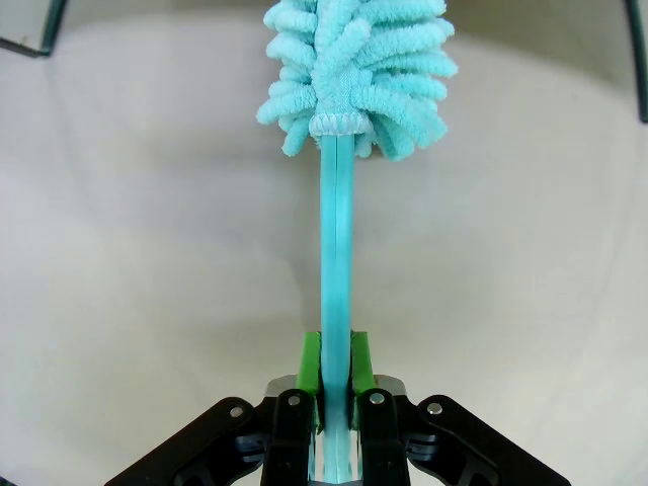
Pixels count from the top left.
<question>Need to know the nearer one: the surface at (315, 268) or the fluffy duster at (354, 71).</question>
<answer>Closer: the fluffy duster at (354, 71)</answer>
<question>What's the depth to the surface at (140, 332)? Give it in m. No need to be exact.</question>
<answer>Around 0.19 m.</answer>
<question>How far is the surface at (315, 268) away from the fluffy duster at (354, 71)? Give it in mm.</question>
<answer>approx 106 mm</answer>
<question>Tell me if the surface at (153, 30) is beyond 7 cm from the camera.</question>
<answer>Yes</answer>
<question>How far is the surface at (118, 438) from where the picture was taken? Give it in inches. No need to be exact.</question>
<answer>Roughly 8 in from the viewpoint.</answer>
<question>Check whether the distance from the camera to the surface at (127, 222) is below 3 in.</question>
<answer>No</answer>
